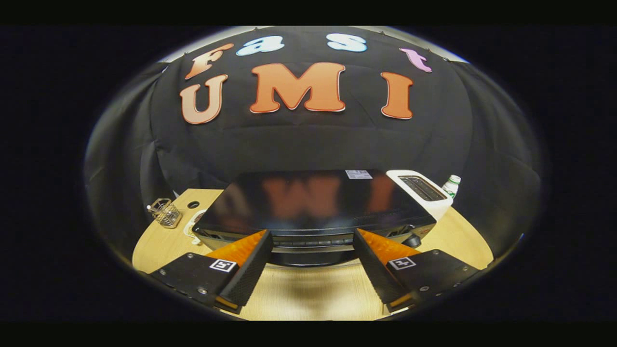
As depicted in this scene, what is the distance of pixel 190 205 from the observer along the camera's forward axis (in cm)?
52.5

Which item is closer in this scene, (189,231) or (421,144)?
(189,231)

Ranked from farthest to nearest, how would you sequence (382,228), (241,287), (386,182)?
(386,182) > (382,228) > (241,287)

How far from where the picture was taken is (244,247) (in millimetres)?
113

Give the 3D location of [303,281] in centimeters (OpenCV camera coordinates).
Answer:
(-1.9, 25.0, 27.0)

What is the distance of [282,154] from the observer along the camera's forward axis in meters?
0.649

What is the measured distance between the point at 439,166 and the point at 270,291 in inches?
37.96

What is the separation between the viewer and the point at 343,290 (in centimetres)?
24.4

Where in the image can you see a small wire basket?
(166,213)

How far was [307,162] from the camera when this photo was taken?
0.668 metres

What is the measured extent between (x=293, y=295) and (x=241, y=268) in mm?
258

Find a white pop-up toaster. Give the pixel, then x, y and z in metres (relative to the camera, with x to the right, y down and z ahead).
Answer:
(424, 192), at (0.304, 0.038, 0.350)

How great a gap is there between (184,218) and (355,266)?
614mm

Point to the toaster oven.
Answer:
(313, 205)

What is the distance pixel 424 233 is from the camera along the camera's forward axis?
19.7 centimetres

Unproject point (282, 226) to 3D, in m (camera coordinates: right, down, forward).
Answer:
(-0.038, 0.067, 0.187)

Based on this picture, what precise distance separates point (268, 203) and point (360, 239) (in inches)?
6.00

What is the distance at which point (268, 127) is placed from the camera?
23.07 inches

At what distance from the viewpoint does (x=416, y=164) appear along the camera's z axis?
66.7cm

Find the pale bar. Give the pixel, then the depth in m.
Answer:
(313,249), 0.178 m

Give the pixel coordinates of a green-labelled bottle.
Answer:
(451, 185)

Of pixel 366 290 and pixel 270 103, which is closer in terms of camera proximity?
pixel 366 290
